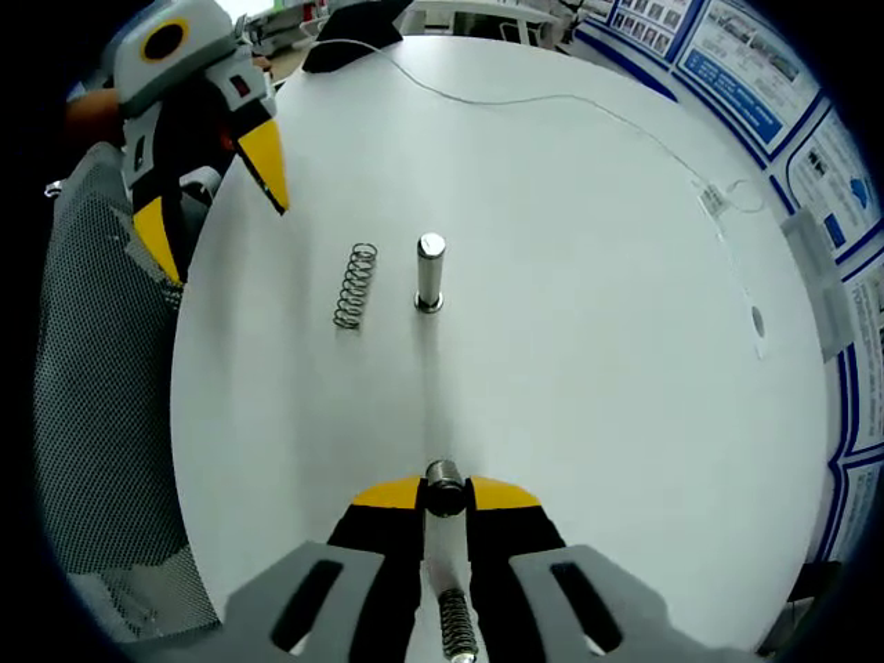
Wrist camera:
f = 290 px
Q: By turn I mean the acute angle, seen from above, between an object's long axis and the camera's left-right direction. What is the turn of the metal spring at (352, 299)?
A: 82 deg
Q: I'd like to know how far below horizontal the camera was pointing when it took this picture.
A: 71 deg
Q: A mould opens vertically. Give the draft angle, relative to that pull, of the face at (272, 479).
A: 90 deg
